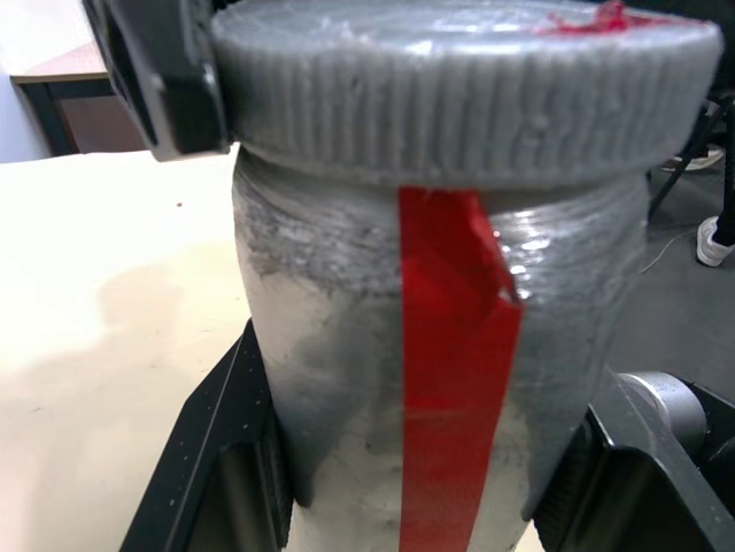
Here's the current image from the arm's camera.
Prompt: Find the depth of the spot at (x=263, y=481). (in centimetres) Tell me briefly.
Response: The camera sees the spot at (x=263, y=481) at a depth of 6.1 centimetres.

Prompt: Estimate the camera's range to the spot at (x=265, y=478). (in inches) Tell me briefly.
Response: The depth of the spot at (x=265, y=478) is 2.4 inches.

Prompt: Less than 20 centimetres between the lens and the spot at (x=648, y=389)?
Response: No.

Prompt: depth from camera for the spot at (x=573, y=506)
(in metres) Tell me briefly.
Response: The spot at (x=573, y=506) is at a depth of 0.062 metres.

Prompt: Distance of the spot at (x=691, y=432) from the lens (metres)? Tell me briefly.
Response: The distance between the lens and the spot at (x=691, y=432) is 0.327 metres.

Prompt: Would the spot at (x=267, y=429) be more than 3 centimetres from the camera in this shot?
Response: Yes.

